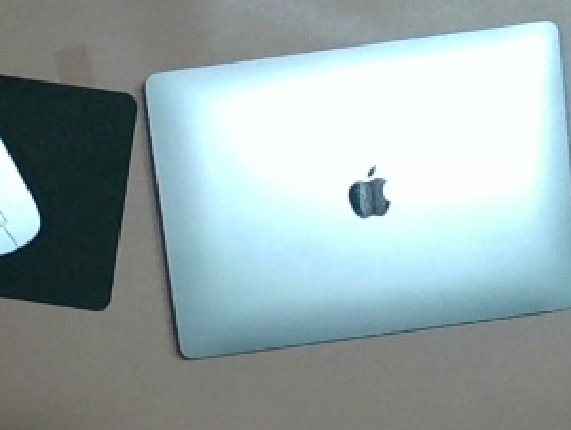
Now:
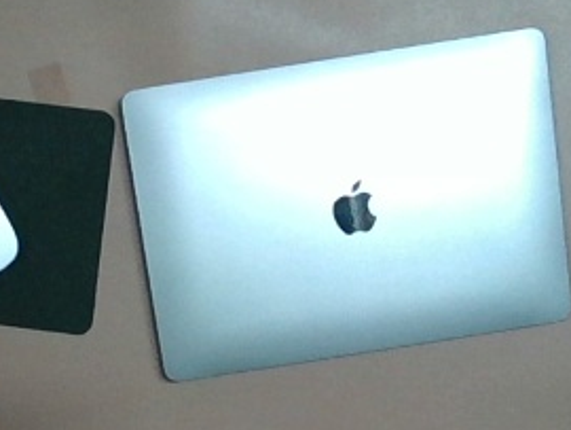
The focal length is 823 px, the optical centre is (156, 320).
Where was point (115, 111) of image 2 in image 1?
[138, 93]
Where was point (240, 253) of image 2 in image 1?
[256, 234]
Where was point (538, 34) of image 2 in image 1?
[552, 28]
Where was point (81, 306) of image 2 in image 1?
[100, 282]
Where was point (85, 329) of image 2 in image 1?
[103, 305]
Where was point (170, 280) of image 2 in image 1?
[187, 260]
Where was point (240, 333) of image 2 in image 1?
[254, 313]
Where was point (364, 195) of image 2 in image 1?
[379, 181]
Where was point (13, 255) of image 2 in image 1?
[36, 231]
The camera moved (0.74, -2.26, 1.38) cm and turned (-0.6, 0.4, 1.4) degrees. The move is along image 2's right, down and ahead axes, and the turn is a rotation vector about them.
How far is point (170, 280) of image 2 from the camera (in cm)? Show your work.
In image 1: (187, 260)
Lens distortion: small
Corrected for the turn = (187, 260) rotated by (0.6, -0.4, -1.4) degrees = (180, 251)
Parallax in y = 251 - 280 = -29 px
Pixels from centre = 251 - 320 = -69 px
Depth = (focal length * move down - pixels from centre * move ahead) / parallax = (823 * (-2.26) - (-69) * 1.38) / (-29) = (-1859.98 - (-95.22)) / (-29) = -1764.76 / (-29) = 60.9 cm
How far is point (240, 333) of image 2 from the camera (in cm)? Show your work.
In image 1: (254, 313)
Lens distortion: small
Corrected for the turn = (254, 313) rotated by (0.6, -0.4, -1.4) degrees = (248, 302)
Parallax in y = 302 - 333 = -31 px
Pixels from centre = 302 - 320 = -18 px
Depth = (focal length * move down - pixels from centre * move ahead) / parallax = (823 * (-2.26) - (-18) * 1.38) / (-31) = (-1859.98 - (-24.84)) / (-31) = -1835.14 / (-31) = 59.2 cm
